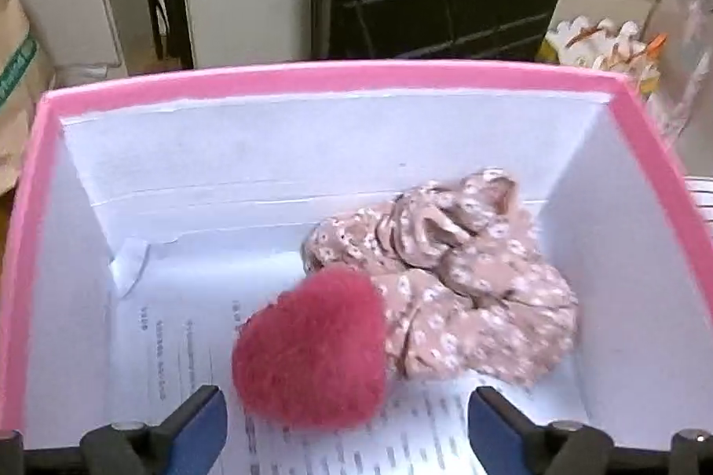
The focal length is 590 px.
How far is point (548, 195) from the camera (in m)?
0.245
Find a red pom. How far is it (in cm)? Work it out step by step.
Location: (308, 359)
Edge pixels: (309, 277), (309, 428)
Span in pixels = 428 - 277 = 151 px
Real span ≈ 5.6 cm
Depth = focal length * real span / span in pixels = 590 * 5.6 / 151 = 21.9 cm
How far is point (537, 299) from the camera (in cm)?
22.5
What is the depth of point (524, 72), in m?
0.190
